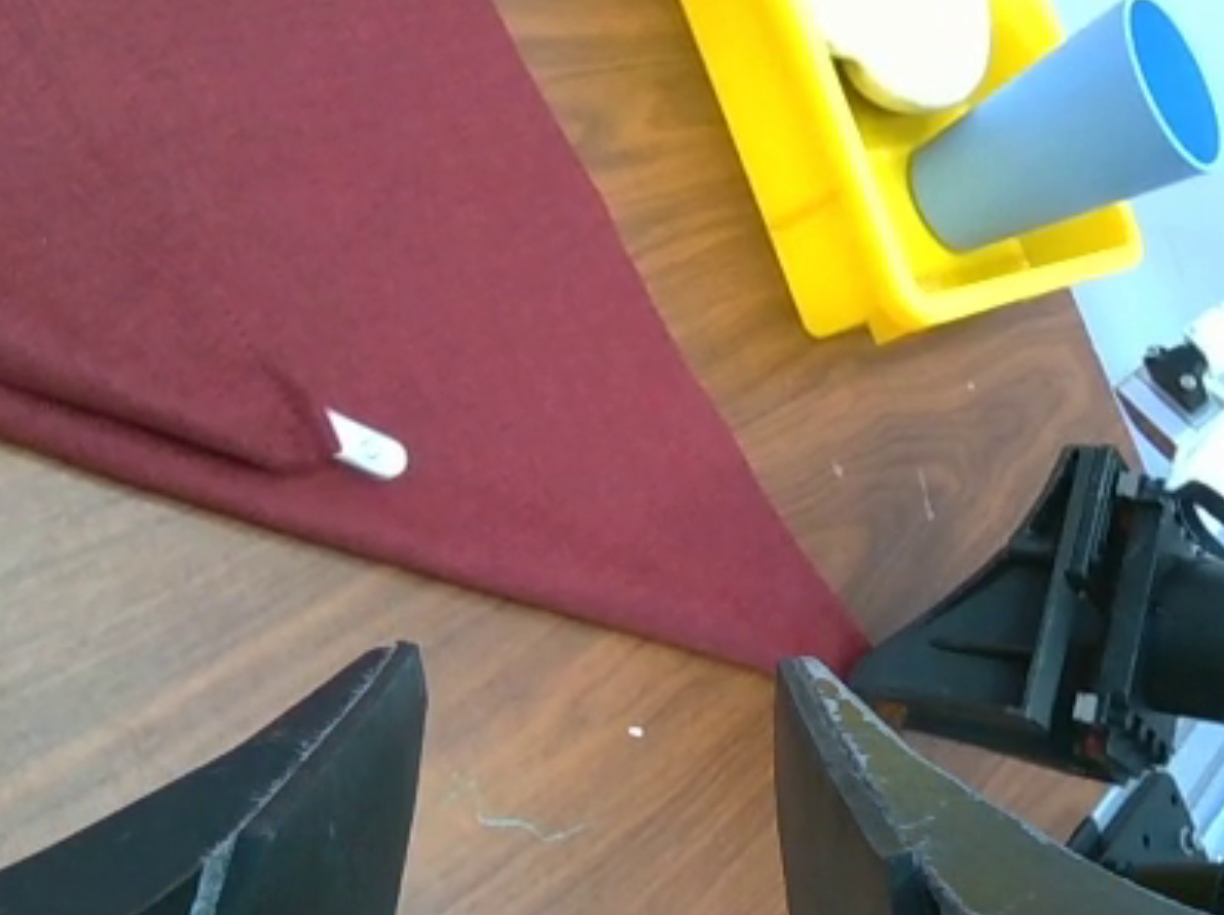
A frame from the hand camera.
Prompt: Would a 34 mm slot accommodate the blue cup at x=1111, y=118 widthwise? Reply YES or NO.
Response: NO.

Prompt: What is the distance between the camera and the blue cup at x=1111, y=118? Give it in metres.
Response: 0.529 m.

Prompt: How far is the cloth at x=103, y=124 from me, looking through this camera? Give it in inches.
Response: 13.0 in.

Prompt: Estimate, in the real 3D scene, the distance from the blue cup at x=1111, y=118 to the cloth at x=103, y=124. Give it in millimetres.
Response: 410 mm.

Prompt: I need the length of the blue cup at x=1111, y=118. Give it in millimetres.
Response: 141 mm.

